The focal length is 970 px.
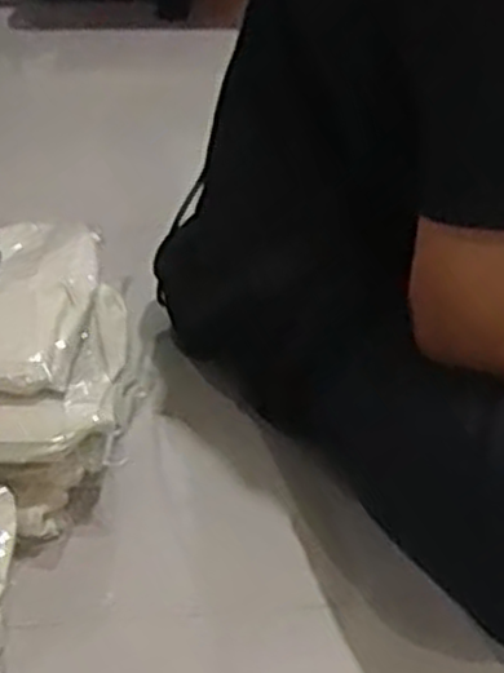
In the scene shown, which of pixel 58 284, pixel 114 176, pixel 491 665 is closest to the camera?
pixel 491 665

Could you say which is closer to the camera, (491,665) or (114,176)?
(491,665)

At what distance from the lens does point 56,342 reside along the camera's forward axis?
2.628 ft

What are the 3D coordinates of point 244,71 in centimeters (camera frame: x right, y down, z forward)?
(-0.9, -22.1, 88.3)

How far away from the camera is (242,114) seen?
36.03 inches

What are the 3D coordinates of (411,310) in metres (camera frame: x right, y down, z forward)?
(0.122, -0.017, 0.790)

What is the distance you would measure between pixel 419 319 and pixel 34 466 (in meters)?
0.337

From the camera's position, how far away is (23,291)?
2.740ft

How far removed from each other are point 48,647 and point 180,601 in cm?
11.8

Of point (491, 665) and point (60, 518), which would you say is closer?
point (491, 665)

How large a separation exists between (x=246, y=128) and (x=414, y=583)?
1.405 ft

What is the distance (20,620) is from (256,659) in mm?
201

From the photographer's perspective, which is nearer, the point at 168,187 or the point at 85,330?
the point at 85,330

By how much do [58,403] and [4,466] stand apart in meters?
0.074

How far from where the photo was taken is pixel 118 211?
4.685 feet

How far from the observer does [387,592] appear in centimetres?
83.1

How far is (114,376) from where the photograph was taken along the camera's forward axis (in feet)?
2.787

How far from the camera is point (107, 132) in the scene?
1.440 metres

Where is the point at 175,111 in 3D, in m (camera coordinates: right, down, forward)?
(-0.112, -0.310, 1.437)

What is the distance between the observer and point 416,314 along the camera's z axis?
0.785m

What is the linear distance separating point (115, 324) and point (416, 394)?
0.904 feet

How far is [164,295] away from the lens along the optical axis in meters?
1.040

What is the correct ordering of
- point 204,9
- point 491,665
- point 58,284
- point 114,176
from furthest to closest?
point 204,9, point 114,176, point 58,284, point 491,665
